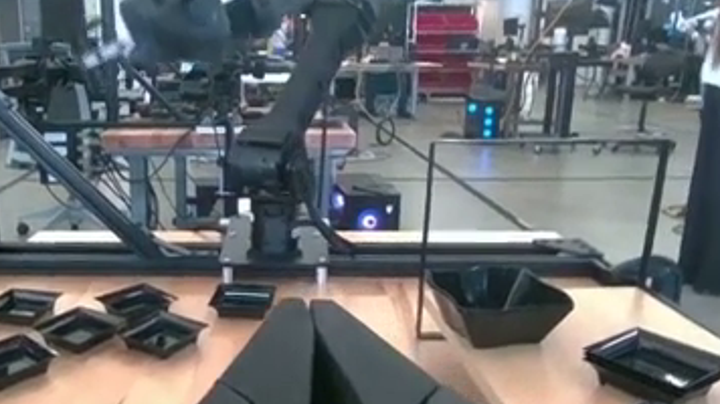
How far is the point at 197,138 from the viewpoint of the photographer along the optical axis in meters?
1.739

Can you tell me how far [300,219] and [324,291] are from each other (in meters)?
0.115

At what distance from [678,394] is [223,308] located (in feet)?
1.220

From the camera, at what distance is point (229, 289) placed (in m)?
0.647

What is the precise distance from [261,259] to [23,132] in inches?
11.73

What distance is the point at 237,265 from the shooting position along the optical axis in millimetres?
712

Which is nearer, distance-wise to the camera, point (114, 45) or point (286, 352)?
point (286, 352)

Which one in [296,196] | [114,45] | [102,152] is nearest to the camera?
[114,45]

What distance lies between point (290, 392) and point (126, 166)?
181.8 centimetres

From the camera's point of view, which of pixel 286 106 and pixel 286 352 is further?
pixel 286 106

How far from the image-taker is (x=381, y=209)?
2.489 meters

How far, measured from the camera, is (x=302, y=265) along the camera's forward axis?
0.729m

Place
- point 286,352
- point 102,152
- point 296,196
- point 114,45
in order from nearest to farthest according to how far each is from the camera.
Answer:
point 286,352 < point 114,45 < point 296,196 < point 102,152

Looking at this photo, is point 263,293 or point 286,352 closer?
point 286,352

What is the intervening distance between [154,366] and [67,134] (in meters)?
1.470

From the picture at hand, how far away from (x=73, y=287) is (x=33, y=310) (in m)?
0.076

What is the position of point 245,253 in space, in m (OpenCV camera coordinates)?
(-0.130, 0.058, 0.728)

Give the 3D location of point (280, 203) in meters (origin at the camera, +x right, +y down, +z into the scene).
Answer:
(-0.092, 0.001, 0.739)

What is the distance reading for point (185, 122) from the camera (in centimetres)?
182.9

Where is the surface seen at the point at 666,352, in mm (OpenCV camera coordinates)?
(204, 103, 479)

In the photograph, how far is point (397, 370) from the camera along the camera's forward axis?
0.079 meters

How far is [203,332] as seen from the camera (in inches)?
22.58

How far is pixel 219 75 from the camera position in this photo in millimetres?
1863
